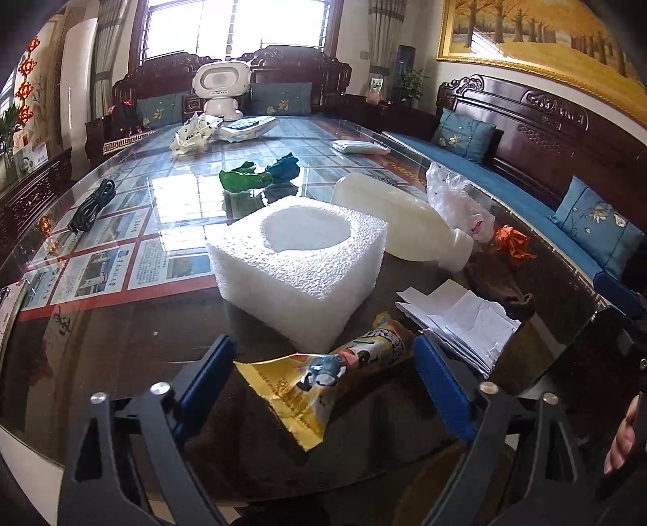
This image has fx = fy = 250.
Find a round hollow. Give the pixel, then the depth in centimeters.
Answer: (307, 229), 15.9cm
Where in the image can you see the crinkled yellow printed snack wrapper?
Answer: (320, 380)
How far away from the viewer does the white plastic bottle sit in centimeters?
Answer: Approximately 20.0cm.
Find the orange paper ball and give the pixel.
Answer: (514, 241)
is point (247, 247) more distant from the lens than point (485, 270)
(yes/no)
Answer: No.
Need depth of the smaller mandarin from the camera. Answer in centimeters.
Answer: No smaller mandarin in this image.
